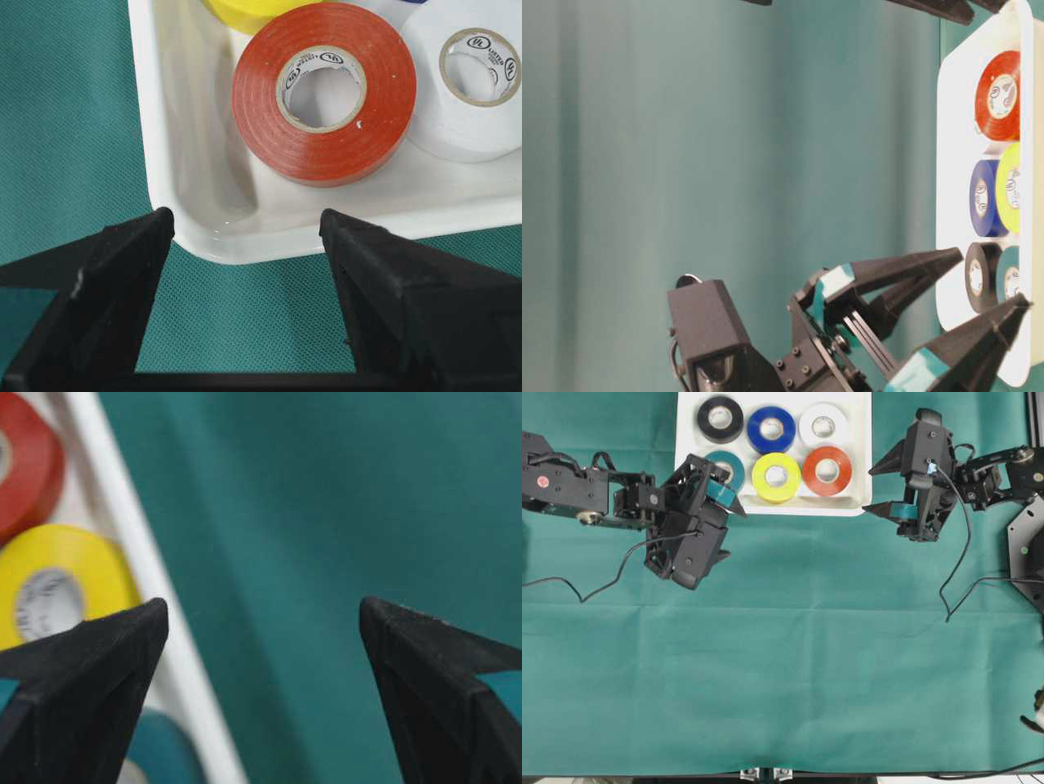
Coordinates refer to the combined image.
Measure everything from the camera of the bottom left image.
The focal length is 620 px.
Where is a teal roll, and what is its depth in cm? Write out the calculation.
Position in the image: (162, 757)
Edges: (143, 772), (188, 740)
Apparent span = √((188 - 143)² + (772 - 740)²) = 55 px
Real span ≈ 2.2 cm
Depth = focal length × real span / apparent span = 620 × 2.2 / 55 = 24.8 cm
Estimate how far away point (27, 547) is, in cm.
27.1
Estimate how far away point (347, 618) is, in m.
0.241
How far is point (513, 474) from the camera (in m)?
0.222
